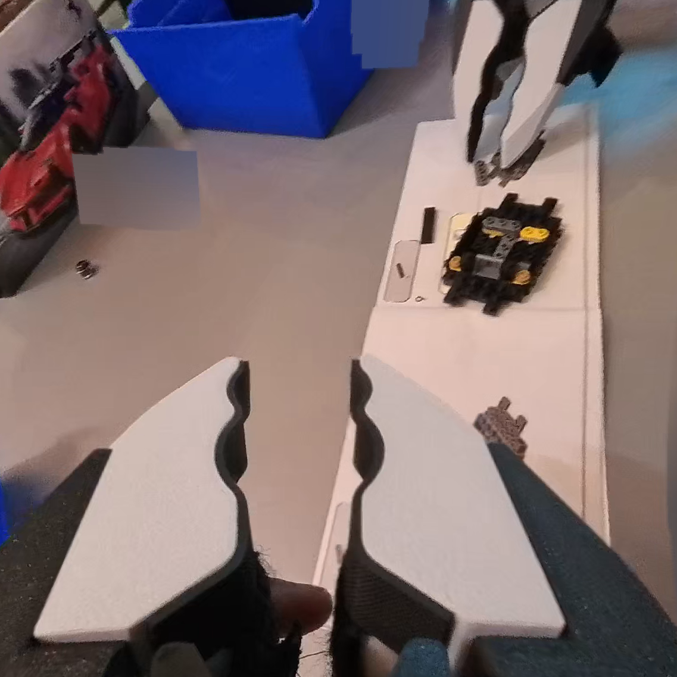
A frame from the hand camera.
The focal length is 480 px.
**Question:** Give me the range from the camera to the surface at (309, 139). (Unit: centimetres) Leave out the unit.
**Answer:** 45.6

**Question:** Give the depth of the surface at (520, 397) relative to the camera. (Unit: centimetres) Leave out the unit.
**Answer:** 26.3

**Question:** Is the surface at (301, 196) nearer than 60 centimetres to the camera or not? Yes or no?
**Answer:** yes

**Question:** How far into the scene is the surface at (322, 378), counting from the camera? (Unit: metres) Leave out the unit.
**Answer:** 0.300

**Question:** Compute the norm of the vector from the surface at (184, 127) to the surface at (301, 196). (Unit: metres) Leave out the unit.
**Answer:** 0.209

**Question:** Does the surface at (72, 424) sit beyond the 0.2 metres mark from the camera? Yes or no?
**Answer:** yes

